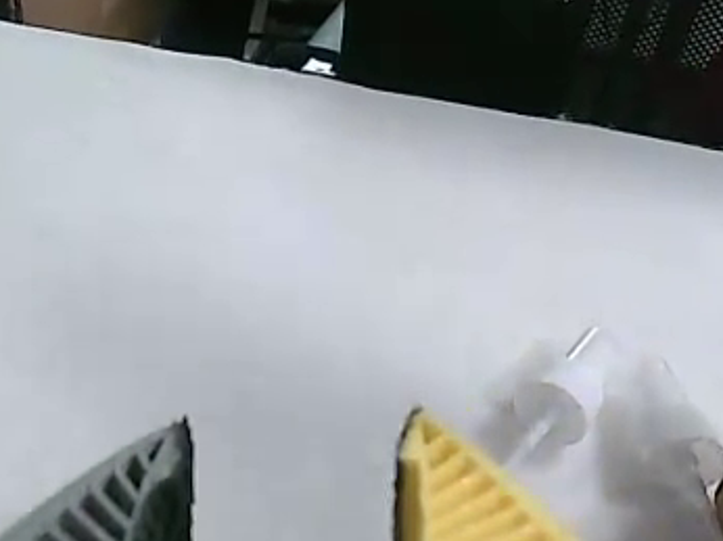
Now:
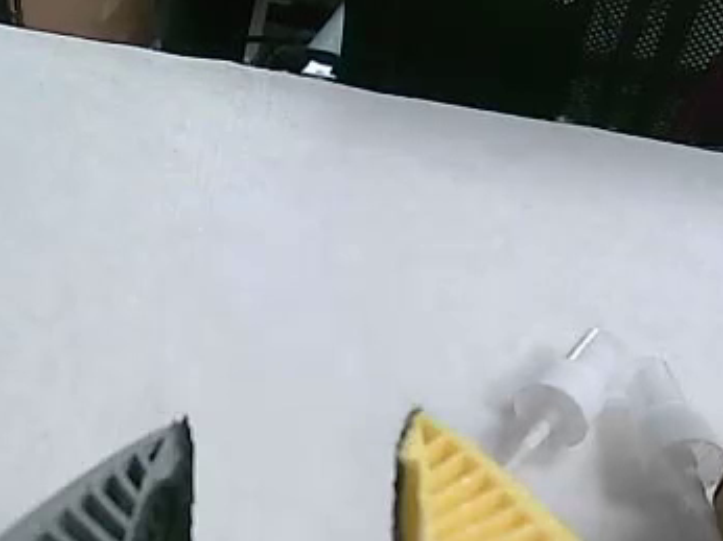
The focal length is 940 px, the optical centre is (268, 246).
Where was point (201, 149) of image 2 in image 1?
[201, 146]
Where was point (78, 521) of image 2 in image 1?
on the gripper
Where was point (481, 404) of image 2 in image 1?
[480, 401]
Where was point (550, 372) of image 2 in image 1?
[550, 371]
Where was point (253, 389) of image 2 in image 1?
[253, 387]
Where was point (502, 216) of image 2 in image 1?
[503, 214]
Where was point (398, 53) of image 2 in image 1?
[398, 50]
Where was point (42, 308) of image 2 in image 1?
[42, 305]
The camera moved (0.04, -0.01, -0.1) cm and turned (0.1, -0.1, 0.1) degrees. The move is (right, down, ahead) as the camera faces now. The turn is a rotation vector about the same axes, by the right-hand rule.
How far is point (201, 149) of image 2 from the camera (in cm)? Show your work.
In image 1: (201, 146)
Lens distortion: small
Without the rotation = (201, 146) rotated by (-0.1, 0.1, -0.1) degrees = (202, 148)
Parallax in x = 202 - 201 = 1 px, too small to triangulate
Estimated depth ≈ 44.3 cm
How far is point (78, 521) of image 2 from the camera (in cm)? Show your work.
In image 1: it moves with the camera, so can't triangulate
Estimated depth ≈ 10.3 cm
